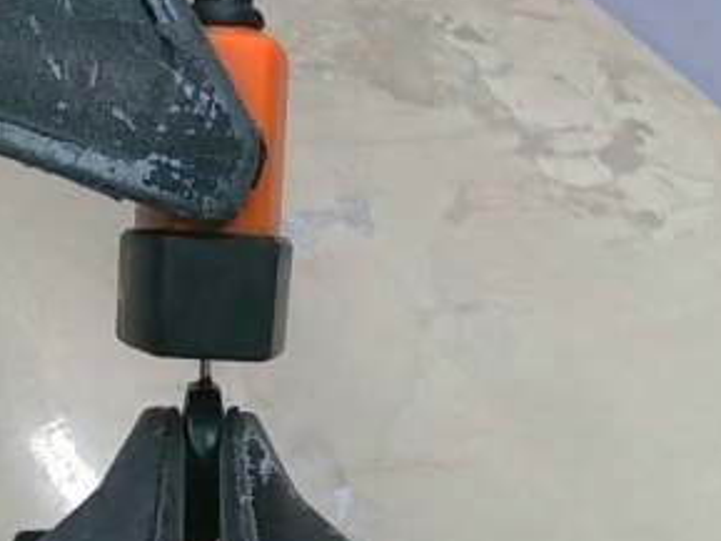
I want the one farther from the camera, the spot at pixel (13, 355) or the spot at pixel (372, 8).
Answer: the spot at pixel (372, 8)
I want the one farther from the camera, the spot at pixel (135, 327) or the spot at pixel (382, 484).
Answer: the spot at pixel (382, 484)
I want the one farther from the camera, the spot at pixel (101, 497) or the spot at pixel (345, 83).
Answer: the spot at pixel (345, 83)
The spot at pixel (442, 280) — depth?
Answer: 54.3 cm
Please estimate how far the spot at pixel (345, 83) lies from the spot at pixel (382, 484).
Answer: 26.2 cm
